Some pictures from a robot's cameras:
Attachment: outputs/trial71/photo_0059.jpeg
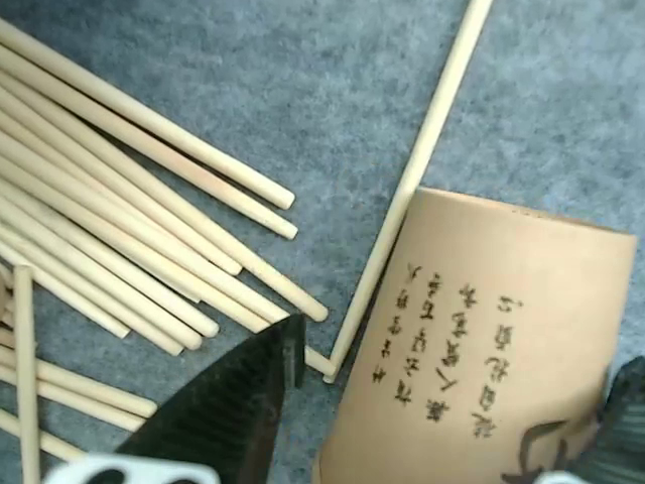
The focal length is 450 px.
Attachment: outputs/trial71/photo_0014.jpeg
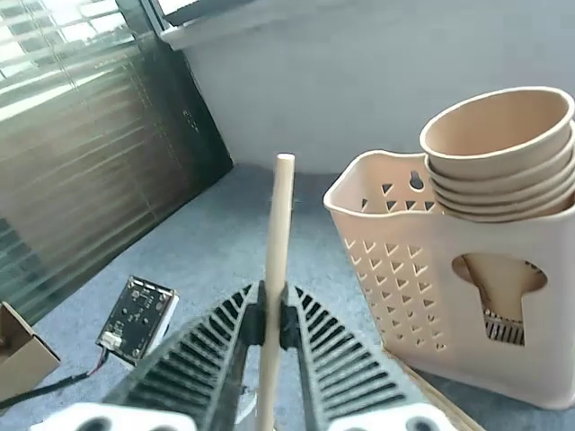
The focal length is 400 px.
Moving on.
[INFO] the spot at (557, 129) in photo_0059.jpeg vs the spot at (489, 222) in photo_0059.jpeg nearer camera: The spot at (489, 222) in photo_0059.jpeg.
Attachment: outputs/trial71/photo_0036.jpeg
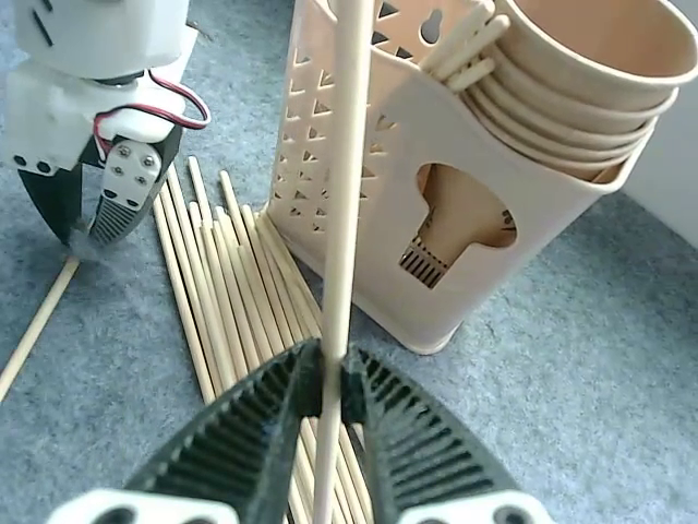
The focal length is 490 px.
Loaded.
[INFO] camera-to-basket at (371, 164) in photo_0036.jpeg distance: 8.8 in.
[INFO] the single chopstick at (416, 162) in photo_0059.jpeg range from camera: 5.3 in.
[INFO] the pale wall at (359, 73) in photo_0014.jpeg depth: 20.8 in.
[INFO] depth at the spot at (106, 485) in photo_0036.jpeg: 8.7 in.
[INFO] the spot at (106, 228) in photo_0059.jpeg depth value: 5.5 in.
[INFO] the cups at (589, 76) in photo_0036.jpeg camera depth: 5.7 in.
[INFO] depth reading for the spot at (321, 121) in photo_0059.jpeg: 5.4 in.
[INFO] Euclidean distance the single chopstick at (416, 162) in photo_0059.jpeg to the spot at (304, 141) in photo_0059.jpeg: 1.3 in.
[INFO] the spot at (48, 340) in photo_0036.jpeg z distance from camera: 9.7 in.
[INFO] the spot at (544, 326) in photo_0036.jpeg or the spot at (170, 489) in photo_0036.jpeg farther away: The spot at (544, 326) in photo_0036.jpeg.
